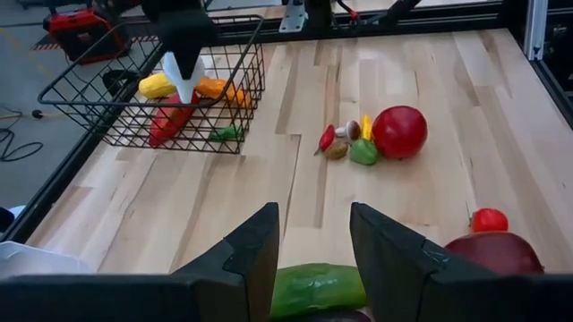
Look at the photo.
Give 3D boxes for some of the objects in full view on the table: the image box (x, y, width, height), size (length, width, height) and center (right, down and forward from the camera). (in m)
- red tomato: [372, 106, 55, 52]; [0.062, 0.052, 0.057]; [0.147, -0.030, 0.377] m
- green bell pepper: [350, 139, 28, 26]; [0.035, 0.028, 0.024]; [0.104, -0.009, 0.390] m
- white mushroom: [335, 121, 26, 19]; [0.032, 0.021, 0.023]; [0.089, -0.039, 0.419] m

